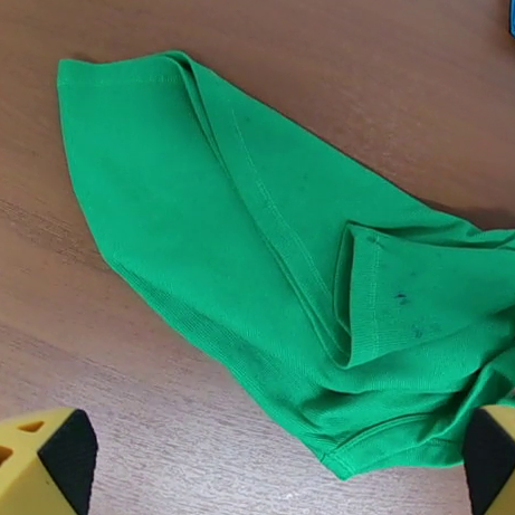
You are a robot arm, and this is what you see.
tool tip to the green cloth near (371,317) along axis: 6.6 inches.
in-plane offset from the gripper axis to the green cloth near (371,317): 2.0 inches to the right, 4.5 inches down.
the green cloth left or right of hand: Right.
